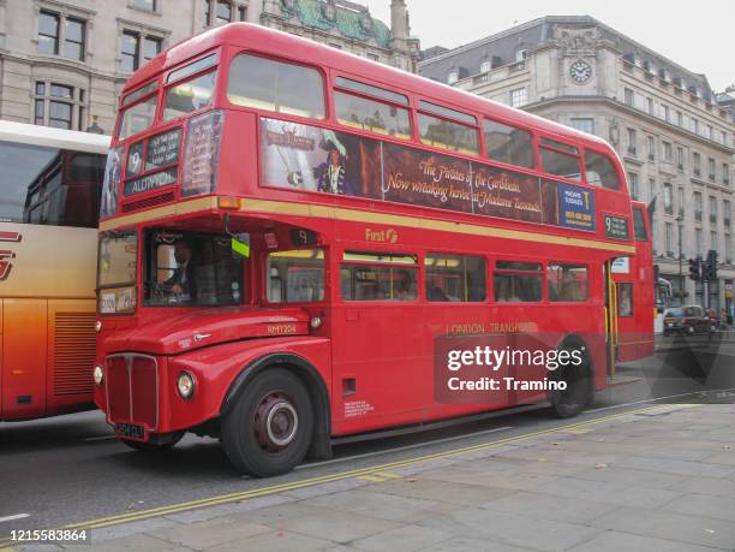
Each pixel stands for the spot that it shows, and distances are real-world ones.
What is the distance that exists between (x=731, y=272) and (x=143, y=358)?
72443 mm

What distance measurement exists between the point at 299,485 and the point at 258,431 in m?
0.72

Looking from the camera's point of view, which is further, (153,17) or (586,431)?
(153,17)

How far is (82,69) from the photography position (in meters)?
29.8

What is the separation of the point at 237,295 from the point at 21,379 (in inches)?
116

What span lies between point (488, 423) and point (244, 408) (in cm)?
504

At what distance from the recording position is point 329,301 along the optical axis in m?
8.03

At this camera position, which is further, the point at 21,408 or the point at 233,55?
the point at 21,408

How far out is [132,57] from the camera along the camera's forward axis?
32.2 m

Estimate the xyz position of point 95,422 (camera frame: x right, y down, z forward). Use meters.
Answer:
(-4.35, 2.35, 11.69)

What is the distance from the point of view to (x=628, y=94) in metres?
57.4

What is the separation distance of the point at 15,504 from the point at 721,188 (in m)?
73.4

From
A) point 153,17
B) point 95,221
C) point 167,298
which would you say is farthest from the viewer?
point 153,17

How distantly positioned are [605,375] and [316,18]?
107ft

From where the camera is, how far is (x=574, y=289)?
464 inches

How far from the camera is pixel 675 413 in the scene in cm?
1127

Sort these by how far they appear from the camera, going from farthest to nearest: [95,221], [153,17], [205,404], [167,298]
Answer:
[153,17] → [95,221] → [167,298] → [205,404]

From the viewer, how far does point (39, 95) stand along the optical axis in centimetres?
2898

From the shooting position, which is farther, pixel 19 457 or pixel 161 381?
pixel 19 457

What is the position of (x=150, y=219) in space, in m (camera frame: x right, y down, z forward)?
(-2.32, -0.60, 7.82)

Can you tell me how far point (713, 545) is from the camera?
4629 mm

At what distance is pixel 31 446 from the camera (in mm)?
9484

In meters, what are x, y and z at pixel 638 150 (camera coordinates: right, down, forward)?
(21.35, -9.85, 57.56)
